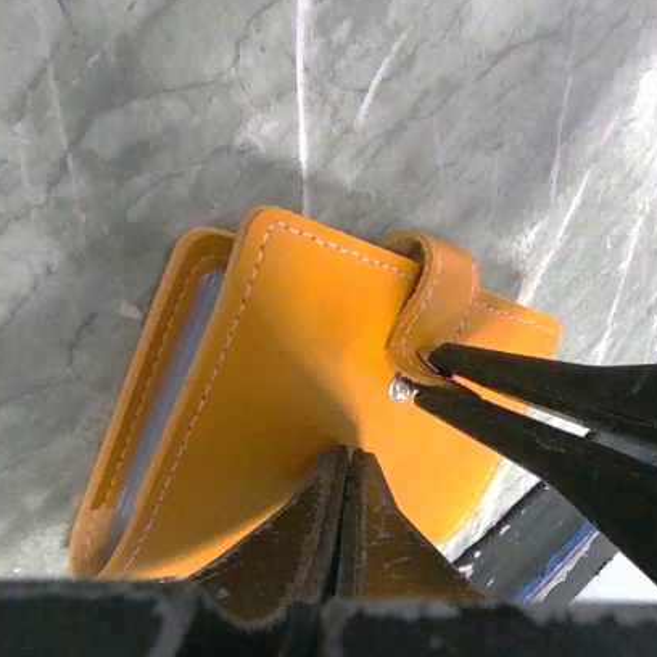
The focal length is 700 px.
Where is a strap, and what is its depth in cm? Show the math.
Pixel: (430, 321)
Opposite edges: (431, 235), (433, 383)
Size in pixels = √((433 − 431)² + (383 − 235)²) = 148 px
Physical size ≈ 2.9 cm
Distance from the camera = focal length × physical size ÷ size in pixels = 700 × 2.9 ÷ 148 = 13.7 cm
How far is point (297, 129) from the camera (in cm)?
12.4
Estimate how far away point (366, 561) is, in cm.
8.6
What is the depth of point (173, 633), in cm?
3.4
